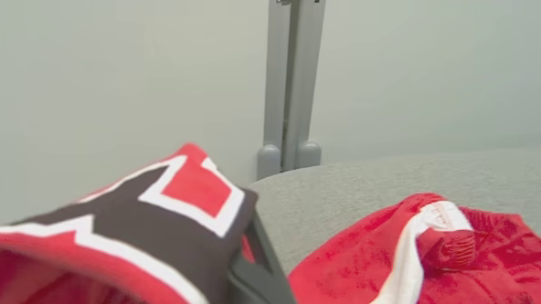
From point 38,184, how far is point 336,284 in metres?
0.634

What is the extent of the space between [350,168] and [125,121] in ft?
1.269

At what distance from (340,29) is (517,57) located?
25.6 centimetres

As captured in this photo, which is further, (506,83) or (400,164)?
(506,83)

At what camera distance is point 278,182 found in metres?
0.501

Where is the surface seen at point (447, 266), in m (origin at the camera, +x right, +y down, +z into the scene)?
(0.107, 0.070, 0.290)

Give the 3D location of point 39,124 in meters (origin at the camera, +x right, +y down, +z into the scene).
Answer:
(-0.375, -0.046, 0.685)

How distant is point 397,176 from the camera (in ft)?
1.627

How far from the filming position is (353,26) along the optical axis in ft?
2.069

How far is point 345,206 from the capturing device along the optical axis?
447 millimetres

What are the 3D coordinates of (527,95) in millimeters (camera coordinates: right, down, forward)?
(371, -82, 709)

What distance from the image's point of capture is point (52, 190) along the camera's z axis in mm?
748

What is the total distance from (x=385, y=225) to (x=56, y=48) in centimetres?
55.3

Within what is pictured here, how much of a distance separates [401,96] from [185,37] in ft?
1.091

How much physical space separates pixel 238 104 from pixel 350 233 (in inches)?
17.30

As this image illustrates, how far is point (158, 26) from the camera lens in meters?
0.653

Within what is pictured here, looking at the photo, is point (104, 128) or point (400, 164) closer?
point (400, 164)

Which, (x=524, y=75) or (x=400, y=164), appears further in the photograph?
(x=524, y=75)

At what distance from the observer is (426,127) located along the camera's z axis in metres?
0.721

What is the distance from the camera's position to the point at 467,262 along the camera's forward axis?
29.6cm

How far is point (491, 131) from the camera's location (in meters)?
0.731
